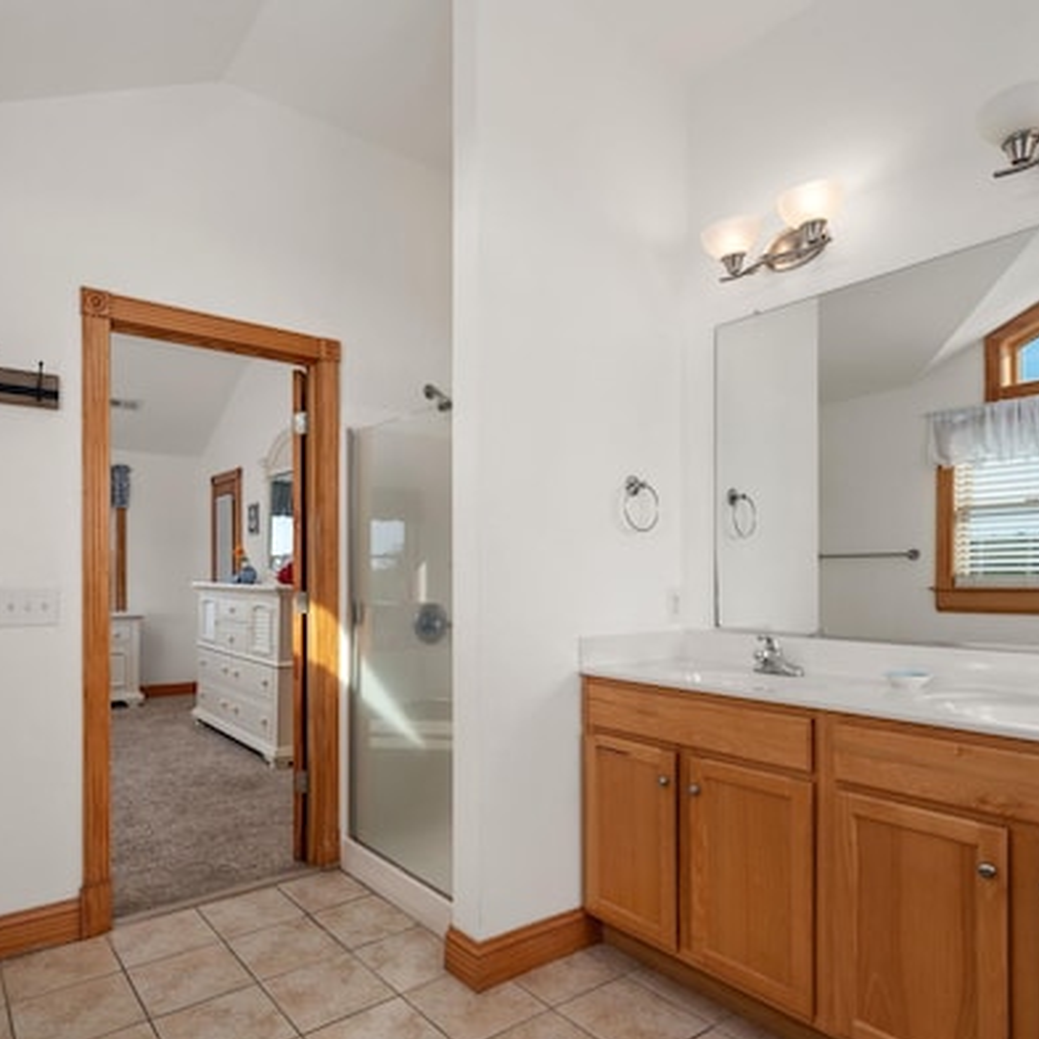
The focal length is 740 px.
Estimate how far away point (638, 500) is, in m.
2.514
